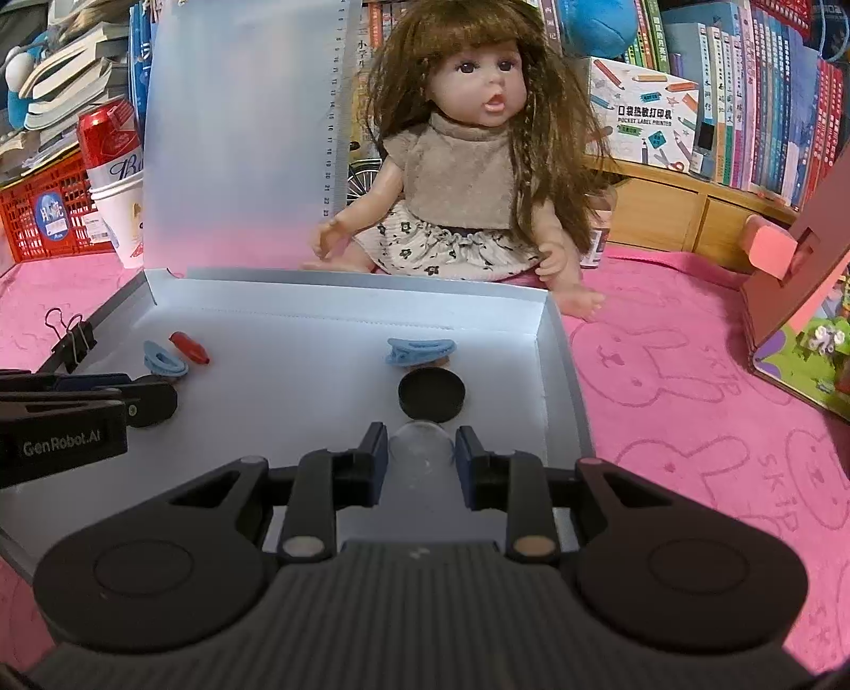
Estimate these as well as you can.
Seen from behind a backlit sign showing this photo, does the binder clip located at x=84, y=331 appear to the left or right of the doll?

right

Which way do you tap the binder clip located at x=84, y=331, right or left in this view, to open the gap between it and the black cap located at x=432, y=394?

left

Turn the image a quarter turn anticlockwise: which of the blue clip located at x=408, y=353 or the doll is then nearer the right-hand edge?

the blue clip

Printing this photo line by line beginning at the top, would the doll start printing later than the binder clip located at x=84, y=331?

no

